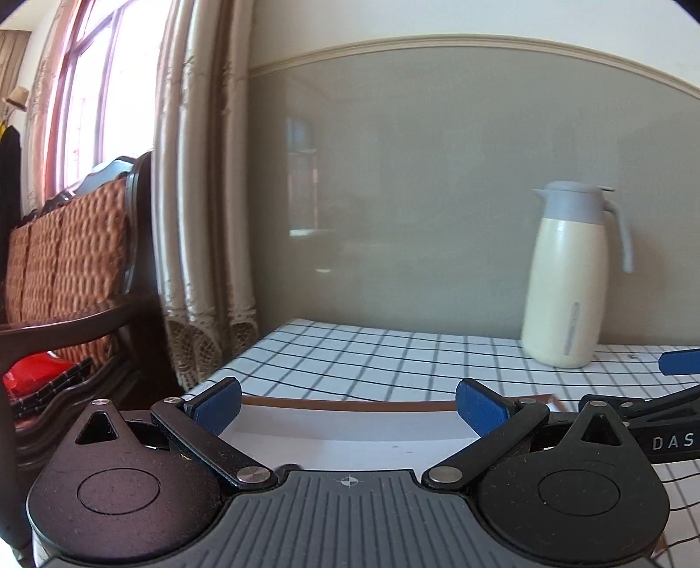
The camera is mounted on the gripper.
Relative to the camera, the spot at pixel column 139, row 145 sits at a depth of 35.0 inches.
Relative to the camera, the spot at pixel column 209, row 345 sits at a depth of 23.5 inches.
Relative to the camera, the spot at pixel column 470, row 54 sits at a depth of 17.5 inches.
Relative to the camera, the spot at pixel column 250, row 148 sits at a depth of 24.7 inches.
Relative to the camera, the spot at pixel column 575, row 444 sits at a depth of 2.4 inches.
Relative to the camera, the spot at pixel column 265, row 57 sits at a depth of 22.4 inches.
